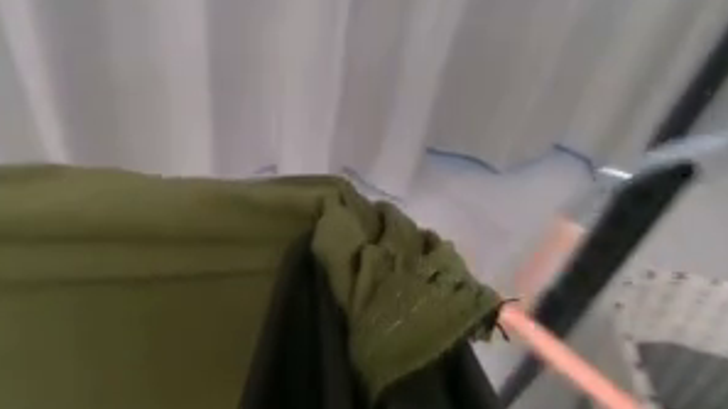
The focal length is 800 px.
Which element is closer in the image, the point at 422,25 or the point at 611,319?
the point at 611,319

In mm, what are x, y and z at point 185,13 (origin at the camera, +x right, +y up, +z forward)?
(-263, 282, 1174)

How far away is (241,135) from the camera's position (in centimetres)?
141.1

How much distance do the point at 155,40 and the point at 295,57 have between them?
22.2cm

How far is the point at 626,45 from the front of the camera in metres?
1.437

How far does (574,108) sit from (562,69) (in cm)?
16.5

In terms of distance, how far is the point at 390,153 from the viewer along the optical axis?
1455 mm

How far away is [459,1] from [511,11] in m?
0.154

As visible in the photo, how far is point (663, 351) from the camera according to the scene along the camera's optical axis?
110.8 centimetres

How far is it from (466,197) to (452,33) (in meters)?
0.433

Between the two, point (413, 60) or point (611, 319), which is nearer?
point (611, 319)

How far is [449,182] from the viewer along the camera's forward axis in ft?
5.250

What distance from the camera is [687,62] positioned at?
4.735 feet

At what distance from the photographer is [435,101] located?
1.353m

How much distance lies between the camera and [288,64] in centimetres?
131.2

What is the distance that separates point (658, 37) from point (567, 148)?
0.316 meters

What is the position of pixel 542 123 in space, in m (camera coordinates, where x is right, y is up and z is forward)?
(0.333, 0.148, 1.548)

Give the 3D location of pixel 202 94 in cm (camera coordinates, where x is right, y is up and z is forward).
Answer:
(-26.2, 17.9, 128.9)

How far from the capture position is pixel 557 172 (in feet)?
5.421

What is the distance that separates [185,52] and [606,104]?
2.590ft
